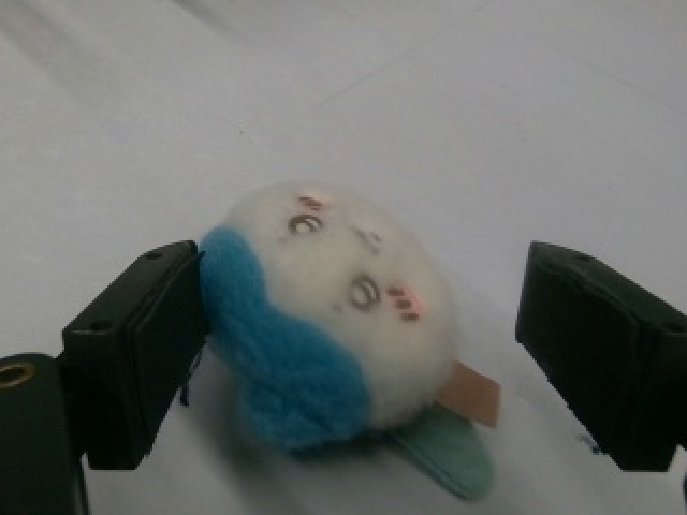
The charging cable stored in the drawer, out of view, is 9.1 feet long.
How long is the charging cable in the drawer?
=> The charging cable is 9.1 feet long.
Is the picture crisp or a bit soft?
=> A bit soft and grainy
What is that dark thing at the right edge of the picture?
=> A black gripper jaw
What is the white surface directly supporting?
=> A blue and white plush toy
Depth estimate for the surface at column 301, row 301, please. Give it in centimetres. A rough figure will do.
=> Around 10 centimeters.
